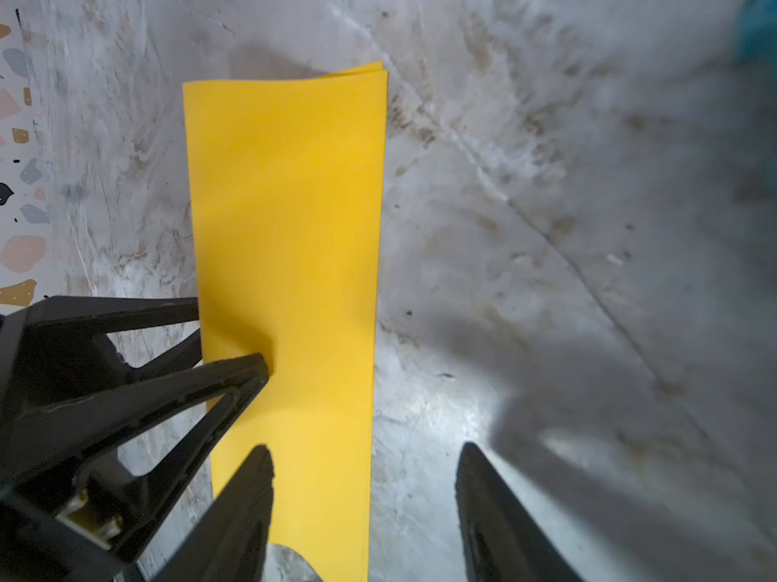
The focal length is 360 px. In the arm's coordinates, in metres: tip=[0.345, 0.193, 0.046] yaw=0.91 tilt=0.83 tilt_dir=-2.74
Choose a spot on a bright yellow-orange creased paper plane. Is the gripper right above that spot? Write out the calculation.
Bright yellow-orange creased paper plane: at (287, 142)
Where the gripper would land: (423, 419)
Error right in the image ~ -0.053 m
Error up in the image ~ 0.086 m
Image right, in the arm's axes = (cos(yaw), sin(yaw)) = (cos(0.91), sin(0.91)) = (0.614, 0.790)
Image up, in the arm's axes = (-sin(yaw), cos(yaw)) = (-0.790, 0.614)
Move = error right * image right + error up * image up = -0.053 * (0.614, 0.790) + 0.086 * (-0.790, 0.614) = (-0.100, 0.011) m
Target = tip + move = (0.345, 0.193) + (-0.100, 0.011) = (0.245, 0.204) m
Distance to move = sqrt((-0.100)**2 + 0.011**2) = 0.101 m
Lined up (within 0.02 m)? 0.101 >= 0.02, so no
